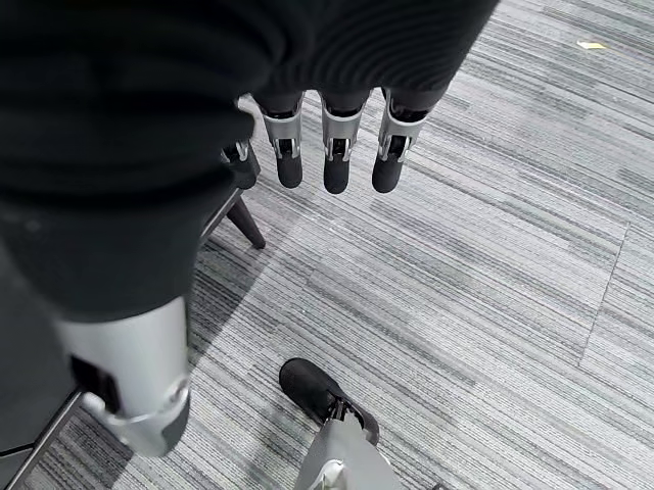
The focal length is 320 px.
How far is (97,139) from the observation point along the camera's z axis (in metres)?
0.052

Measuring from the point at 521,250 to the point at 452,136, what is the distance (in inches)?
11.06

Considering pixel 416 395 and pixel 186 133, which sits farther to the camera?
pixel 416 395

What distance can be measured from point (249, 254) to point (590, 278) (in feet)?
2.044

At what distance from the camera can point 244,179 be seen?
0.514 feet

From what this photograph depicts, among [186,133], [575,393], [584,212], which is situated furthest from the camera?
[584,212]

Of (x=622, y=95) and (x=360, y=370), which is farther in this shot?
(x=622, y=95)

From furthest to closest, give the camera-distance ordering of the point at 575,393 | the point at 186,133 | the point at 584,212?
1. the point at 584,212
2. the point at 575,393
3. the point at 186,133

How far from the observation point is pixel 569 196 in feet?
2.061

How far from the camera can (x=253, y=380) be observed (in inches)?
22.12

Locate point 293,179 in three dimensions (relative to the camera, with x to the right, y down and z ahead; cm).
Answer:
(-1.2, -5.1, 20.3)

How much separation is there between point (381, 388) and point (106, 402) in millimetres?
516

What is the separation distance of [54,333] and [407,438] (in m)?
0.491

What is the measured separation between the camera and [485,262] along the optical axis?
0.597m

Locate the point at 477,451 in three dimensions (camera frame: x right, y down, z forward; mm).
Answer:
(255, 296, 502)

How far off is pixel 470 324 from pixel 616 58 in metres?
0.740

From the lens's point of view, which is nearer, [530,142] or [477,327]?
[477,327]

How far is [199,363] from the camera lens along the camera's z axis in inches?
22.82

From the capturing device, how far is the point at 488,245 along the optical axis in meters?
0.608

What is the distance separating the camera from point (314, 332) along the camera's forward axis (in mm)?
579

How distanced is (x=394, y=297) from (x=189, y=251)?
547 mm

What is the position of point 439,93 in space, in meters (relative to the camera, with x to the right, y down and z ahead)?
(0.038, -0.050, 0.097)

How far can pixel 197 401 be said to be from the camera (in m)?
0.558
